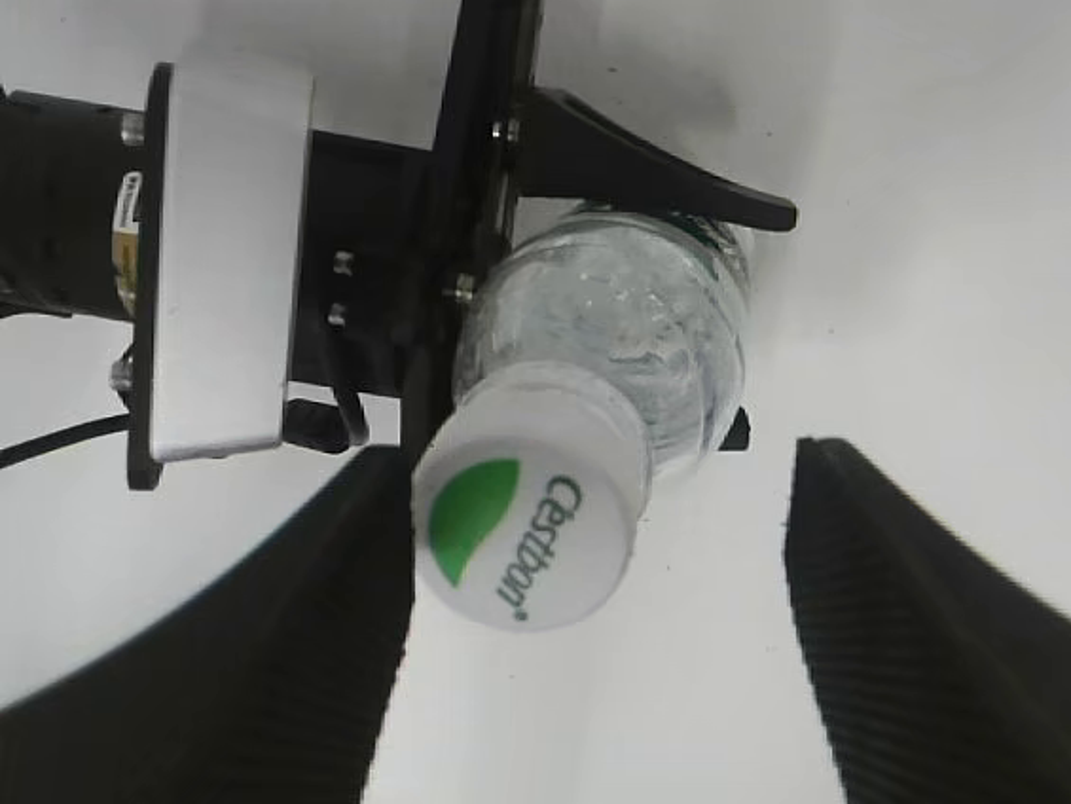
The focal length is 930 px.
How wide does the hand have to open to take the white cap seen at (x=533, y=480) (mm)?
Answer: About 28 millimetres
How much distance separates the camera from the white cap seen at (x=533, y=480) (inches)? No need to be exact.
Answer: About 4 inches
